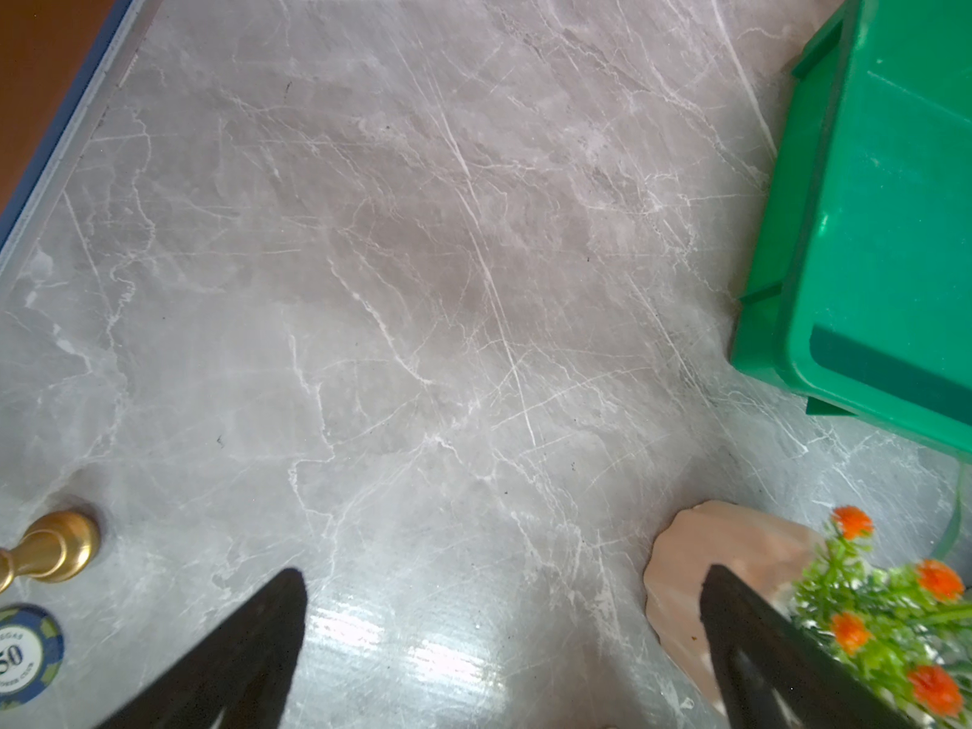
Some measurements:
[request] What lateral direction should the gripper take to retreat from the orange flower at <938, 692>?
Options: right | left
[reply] left
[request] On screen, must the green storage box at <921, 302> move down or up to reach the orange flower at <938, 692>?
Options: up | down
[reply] down
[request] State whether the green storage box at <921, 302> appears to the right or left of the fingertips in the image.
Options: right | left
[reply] right
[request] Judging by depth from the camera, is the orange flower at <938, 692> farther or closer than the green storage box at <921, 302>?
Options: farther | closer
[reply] closer
